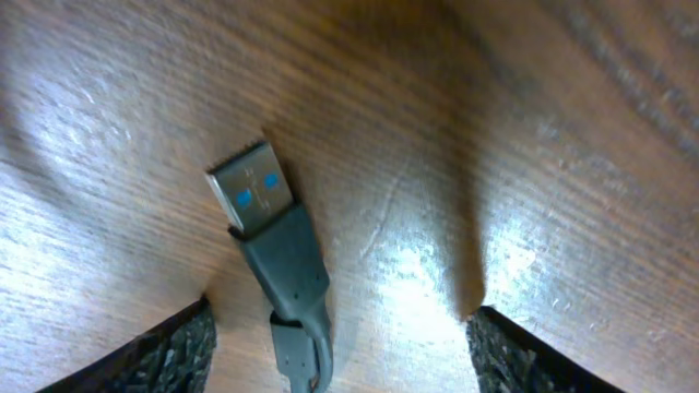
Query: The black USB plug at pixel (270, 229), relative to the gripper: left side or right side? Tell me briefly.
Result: Left, no doubt.
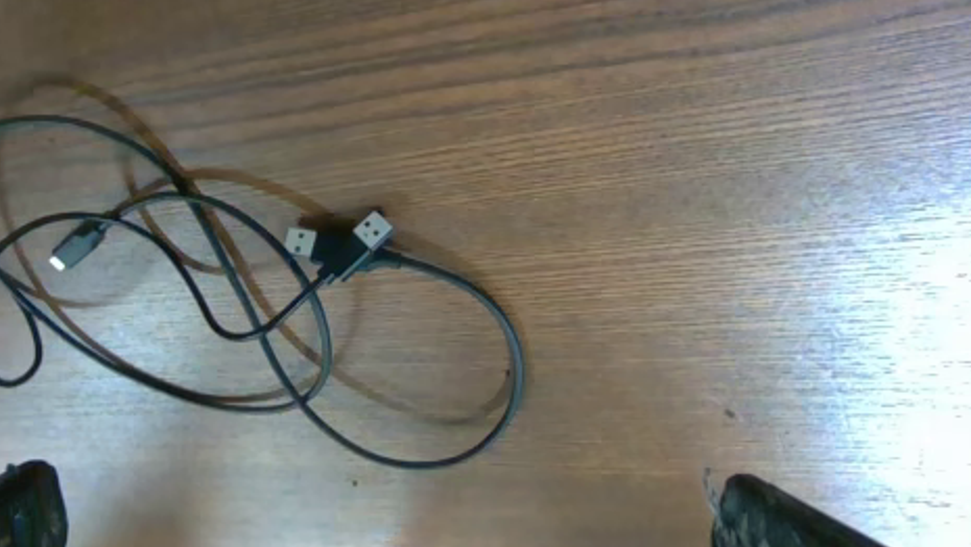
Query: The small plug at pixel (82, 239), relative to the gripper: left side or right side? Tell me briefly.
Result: Left, no doubt.
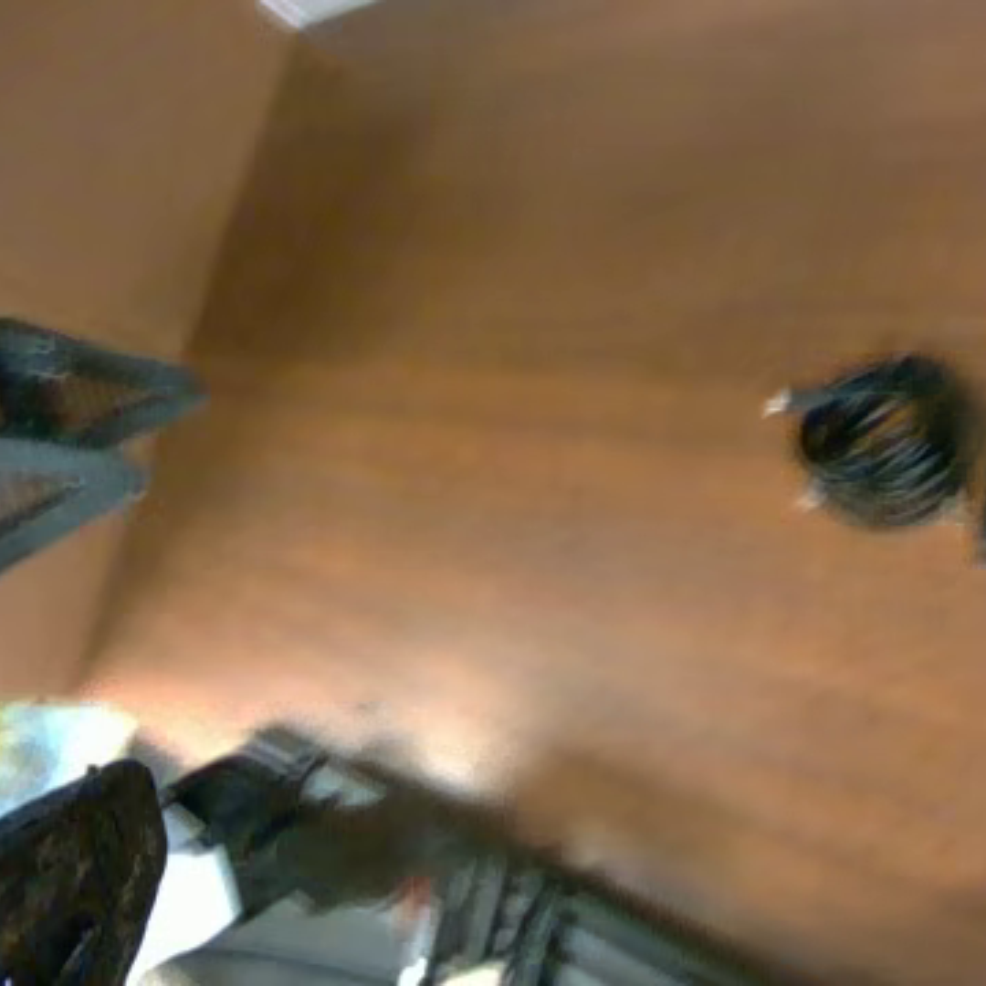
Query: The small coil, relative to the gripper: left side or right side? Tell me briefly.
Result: Right, no doubt.
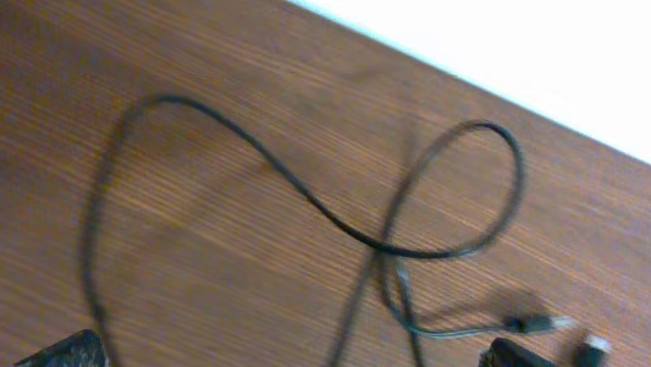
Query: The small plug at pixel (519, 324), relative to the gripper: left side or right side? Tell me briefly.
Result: Right, no doubt.
